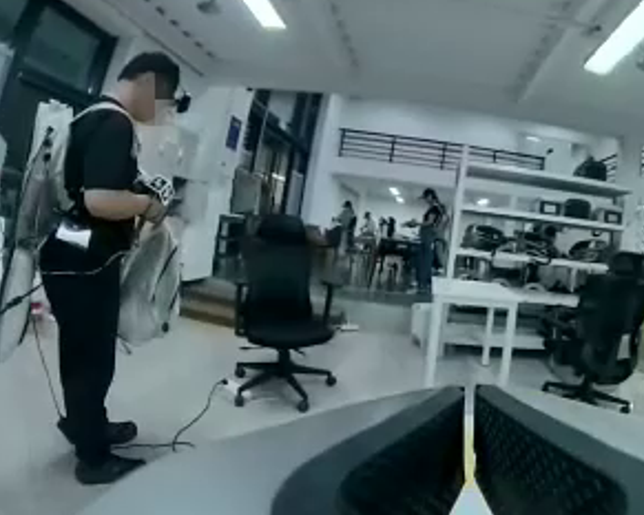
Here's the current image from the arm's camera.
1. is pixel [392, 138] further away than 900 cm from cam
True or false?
false
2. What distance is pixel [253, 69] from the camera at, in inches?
about 158.9 in
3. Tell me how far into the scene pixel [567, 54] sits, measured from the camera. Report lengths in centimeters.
about 204.9 cm
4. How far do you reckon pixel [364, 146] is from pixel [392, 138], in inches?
about 20.3 in
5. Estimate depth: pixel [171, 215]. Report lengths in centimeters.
about 391.3 cm
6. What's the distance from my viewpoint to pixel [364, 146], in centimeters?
about 551.6 cm
